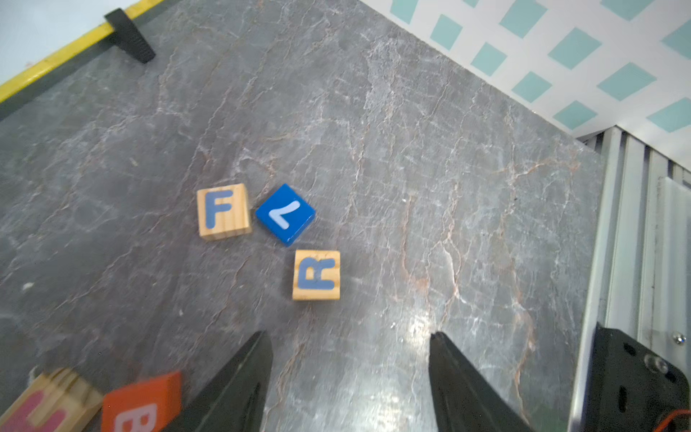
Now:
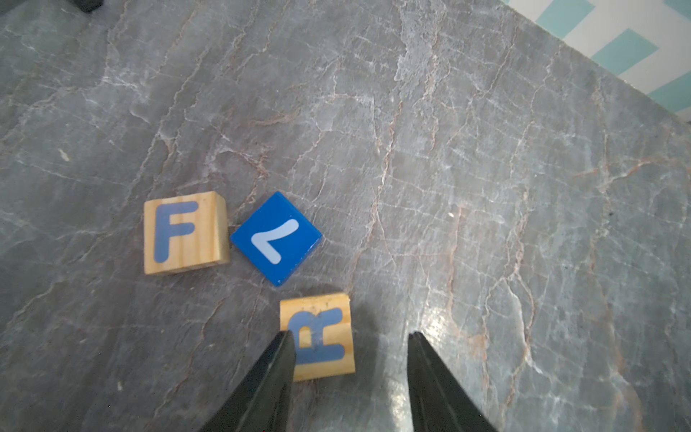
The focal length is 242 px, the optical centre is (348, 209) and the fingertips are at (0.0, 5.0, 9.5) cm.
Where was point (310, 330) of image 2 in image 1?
[313, 270]
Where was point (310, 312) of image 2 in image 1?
[314, 258]
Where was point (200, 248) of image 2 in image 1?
[235, 220]
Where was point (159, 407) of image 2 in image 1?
[208, 325]
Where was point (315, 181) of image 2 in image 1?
[309, 178]
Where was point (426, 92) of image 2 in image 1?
[386, 117]
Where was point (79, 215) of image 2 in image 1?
[147, 202]
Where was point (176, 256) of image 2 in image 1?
[220, 224]
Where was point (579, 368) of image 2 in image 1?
[491, 300]
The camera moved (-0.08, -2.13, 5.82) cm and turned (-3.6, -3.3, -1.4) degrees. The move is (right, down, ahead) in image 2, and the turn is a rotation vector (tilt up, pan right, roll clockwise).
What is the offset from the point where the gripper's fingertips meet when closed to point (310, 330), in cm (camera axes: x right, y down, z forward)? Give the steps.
Match in image 1: (313, 270)
Lens distortion: small
Without the rotation = (313, 270) rotated by (3.6, 3.3, 1.4) degrees = (326, 253)
Disparity in y = 253 - 330 = -77 px
Pixels from centre = 253 - 209 = 44 px
Depth = (focal length * move down - pixels from centre * move ahead) / disparity = (242 * (-2.13) - 44 * 5.82) / (-77) = (-515.46 - 256.08) / (-77) = -771.54 / (-77) = 10.0 cm
Right of the camera: about -1.6 cm
Down from the camera: about 4.7 cm
Offset = (right, down, depth) - fingertips = (-1.6, 4.7, 10.0) - (0.0, 5.0, 9.5) = (-1.6, -0.3, 0.5) cm
Is that point where the fingertips would close? maybe
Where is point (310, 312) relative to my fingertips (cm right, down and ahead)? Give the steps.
Match in image 1: (314, 258)
Lens distortion: small
Without the rotation = (314, 258) rotated by (3.6, 3.3, 1.4) degrees = (327, 241)
Disparity in y = 241 - 312 = -71 px
Pixels from centre = 241 - 209 = 32 px
Depth = (focal length * move down - pixels from centre * move ahead) / disparity = (242 * (-2.13) - 32 * 5.82) / (-71) = (-515.46 - 186.24) / (-71) = -701.7 / (-71) = 9.9 cm
Right of the camera: about -1.6 cm
Down from the camera: about 3.9 cm
Offset = (right, down, depth) - fingertips = (-1.6, 3.9, 9.9) - (0.0, 5.0, 9.5) = (-1.6, -1.1, 0.4) cm
Is that point where the fingertips would close? maybe
